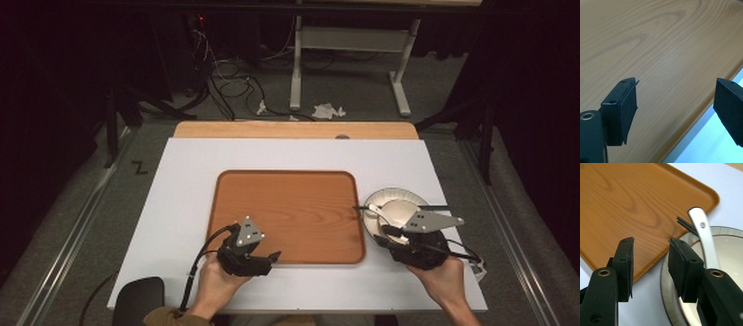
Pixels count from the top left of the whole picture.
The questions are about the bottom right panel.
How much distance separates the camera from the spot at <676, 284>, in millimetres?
91 mm

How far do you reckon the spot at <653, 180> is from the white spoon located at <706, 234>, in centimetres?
20.9 cm

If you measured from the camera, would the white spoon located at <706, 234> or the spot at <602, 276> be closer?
The spot at <602, 276>

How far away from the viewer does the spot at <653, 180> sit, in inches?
12.2 in

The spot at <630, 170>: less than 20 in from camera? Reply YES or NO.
YES

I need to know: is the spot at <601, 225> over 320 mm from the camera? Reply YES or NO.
NO

